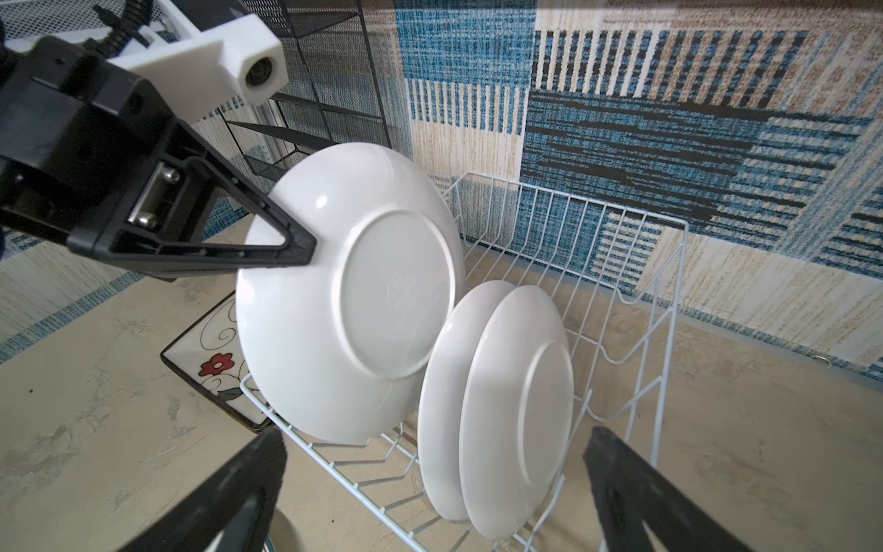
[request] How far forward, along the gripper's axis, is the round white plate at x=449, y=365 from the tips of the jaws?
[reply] 109 millimetres.
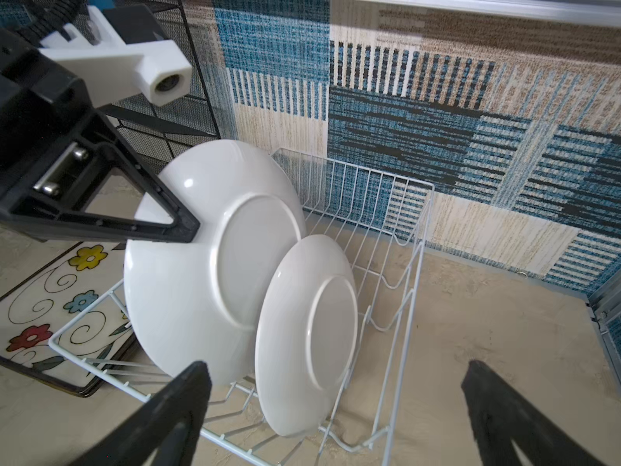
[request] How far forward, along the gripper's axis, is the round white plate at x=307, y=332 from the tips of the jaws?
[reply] 101 millimetres.
